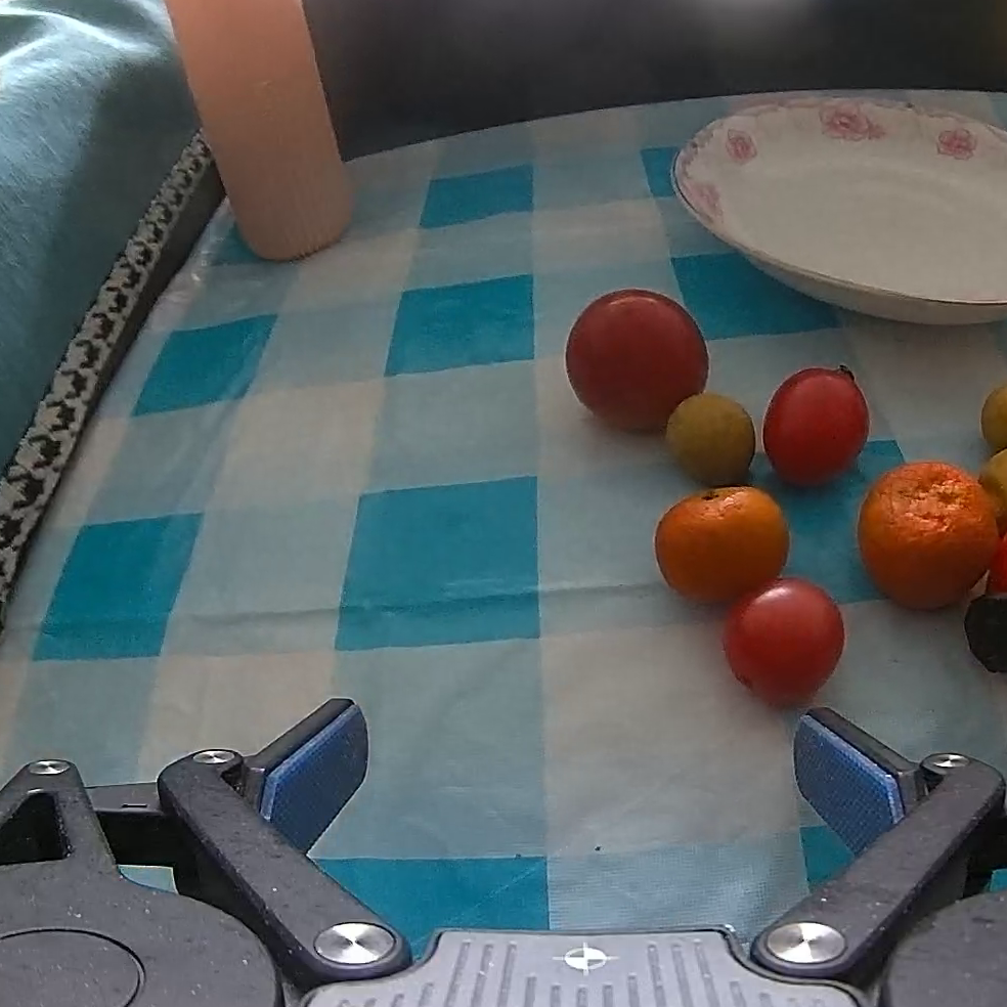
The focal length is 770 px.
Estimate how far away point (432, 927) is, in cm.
15.0
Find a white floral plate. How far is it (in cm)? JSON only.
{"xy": [902, 212], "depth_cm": 29.4}
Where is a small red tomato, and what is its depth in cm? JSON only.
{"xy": [782, 632], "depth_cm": 16.5}
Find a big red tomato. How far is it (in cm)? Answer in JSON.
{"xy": [635, 355], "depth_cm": 21.5}
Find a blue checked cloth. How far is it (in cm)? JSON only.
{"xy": [339, 475], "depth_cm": 23.8}
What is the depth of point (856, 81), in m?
0.376
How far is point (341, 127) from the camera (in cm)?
38.6
